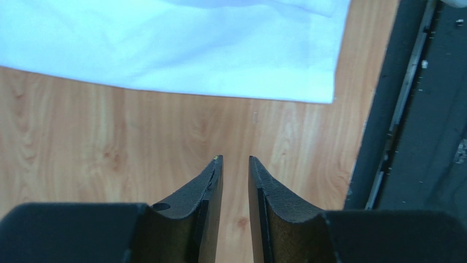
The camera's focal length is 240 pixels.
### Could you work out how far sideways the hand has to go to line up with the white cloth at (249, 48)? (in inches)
0.5 inches to the right

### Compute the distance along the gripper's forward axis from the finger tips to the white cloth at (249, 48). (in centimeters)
13.3 centimeters

